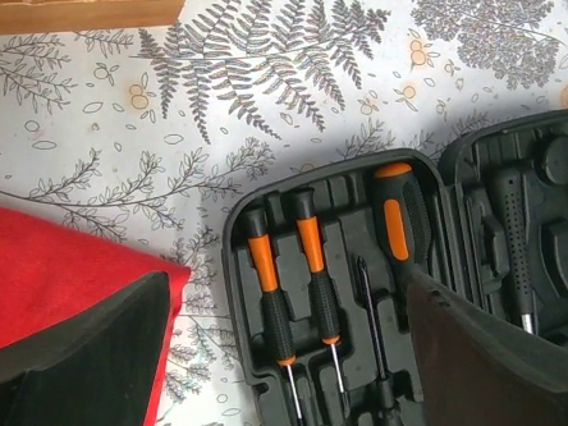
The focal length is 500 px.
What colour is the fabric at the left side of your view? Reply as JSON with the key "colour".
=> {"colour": "red"}
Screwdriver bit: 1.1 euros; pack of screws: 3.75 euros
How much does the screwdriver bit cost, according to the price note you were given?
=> The screwdriver bit costs 1.1 euros.
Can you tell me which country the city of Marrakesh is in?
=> Marrakesh is in Morocco.
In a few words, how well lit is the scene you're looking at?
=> Bright and evenly lit overall.
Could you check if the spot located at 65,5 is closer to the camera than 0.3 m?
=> yes
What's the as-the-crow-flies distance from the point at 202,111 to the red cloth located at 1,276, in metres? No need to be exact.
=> 0.13
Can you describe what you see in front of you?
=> I'm looking down at an open tool case holding several screwdrivers and other tools, resting on a white surface printed with ferns and leafy sprigs. A piece of cloth lies to the left, and part of a wooden object shows at the top-left corner. Two dark gripper fingers reach in from the lower edges of my view.
